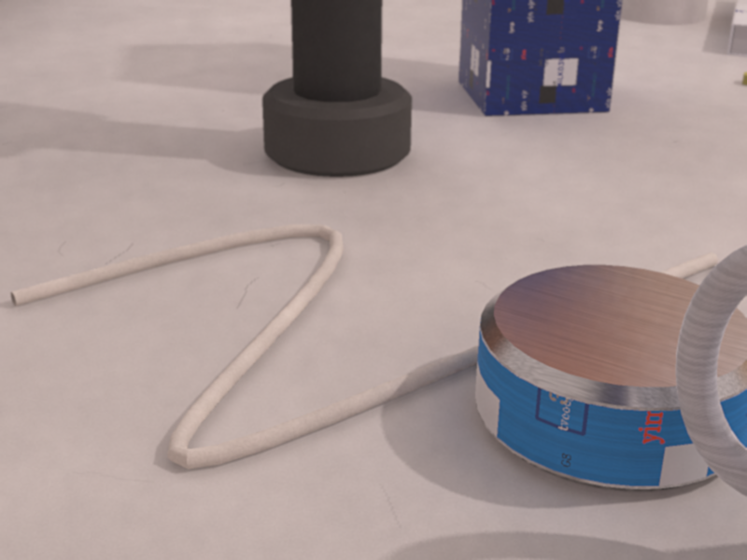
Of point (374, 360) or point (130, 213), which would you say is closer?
point (374, 360)

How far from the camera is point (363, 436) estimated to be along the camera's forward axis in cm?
31.6

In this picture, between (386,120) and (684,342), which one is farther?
(386,120)

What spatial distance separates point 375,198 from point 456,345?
0.471 ft

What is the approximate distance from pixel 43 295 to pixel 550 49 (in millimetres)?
336

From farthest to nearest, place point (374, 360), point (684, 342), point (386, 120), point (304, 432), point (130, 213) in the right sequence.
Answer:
point (386, 120)
point (130, 213)
point (374, 360)
point (304, 432)
point (684, 342)

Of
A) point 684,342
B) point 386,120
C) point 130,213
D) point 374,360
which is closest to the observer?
point 684,342

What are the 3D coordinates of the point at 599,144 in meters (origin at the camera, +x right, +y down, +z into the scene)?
(0.124, -0.075, 0.567)

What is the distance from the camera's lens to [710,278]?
0.24 meters

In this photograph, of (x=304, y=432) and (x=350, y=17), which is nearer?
(x=304, y=432)

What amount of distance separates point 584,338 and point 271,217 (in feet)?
0.68

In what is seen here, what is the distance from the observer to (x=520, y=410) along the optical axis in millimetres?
294

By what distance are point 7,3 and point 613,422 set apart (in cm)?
77.6

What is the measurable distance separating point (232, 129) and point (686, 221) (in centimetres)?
25.8

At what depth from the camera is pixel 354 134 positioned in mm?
505

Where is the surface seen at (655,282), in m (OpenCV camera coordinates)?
(0.092, 0.001, 0.335)

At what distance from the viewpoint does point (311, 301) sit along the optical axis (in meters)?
0.40

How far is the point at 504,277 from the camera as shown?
41.6cm

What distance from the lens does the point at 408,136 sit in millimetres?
532

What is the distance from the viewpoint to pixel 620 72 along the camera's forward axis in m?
0.70

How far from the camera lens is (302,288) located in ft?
1.29

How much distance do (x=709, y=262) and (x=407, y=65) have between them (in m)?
0.34

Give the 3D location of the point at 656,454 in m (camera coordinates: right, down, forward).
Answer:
(0.078, 0.048, 0.282)
